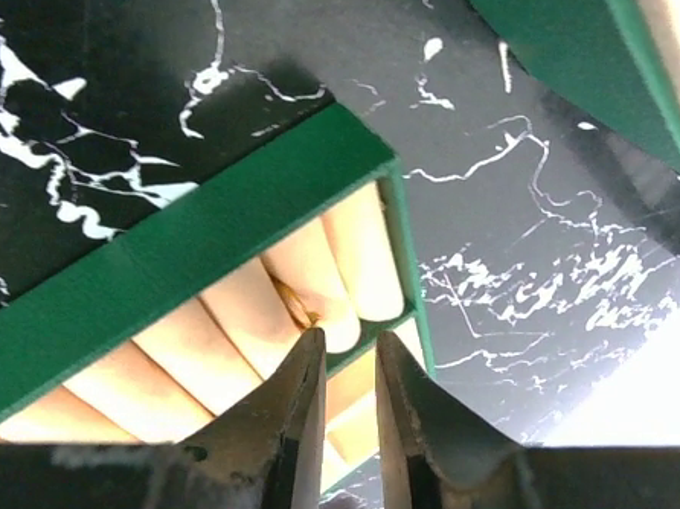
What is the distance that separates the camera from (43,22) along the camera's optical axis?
9.4 cm

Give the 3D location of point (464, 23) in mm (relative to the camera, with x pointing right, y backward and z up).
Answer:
(31, -146, 57)

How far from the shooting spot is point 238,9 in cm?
11.1

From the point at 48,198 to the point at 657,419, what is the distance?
0.602 meters

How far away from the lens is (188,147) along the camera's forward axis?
124 millimetres

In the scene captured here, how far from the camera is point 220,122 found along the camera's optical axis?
0.410 ft

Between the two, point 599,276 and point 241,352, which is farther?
point 599,276

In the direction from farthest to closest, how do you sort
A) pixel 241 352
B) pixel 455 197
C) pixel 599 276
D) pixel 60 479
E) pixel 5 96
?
pixel 599 276
pixel 455 197
pixel 241 352
pixel 5 96
pixel 60 479

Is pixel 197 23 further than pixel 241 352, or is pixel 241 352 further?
pixel 241 352

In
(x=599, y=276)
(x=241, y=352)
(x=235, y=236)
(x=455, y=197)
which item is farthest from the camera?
(x=599, y=276)

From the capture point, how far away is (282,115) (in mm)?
133

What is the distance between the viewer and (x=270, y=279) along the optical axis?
0.140m

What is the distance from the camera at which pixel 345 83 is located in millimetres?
137

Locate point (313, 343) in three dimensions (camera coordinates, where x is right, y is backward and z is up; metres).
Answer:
(-0.006, -0.126, -0.019)

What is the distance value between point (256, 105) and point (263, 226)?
26 millimetres

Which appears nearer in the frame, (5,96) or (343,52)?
(5,96)

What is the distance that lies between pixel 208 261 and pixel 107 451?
0.289ft

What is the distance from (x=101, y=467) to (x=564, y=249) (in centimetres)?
27.5

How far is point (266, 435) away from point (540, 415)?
466 millimetres

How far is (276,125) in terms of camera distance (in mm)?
134

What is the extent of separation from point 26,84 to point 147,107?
2.1cm

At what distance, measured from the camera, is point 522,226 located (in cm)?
23.8

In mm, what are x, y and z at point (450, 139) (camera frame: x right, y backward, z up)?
(32, -173, 33)
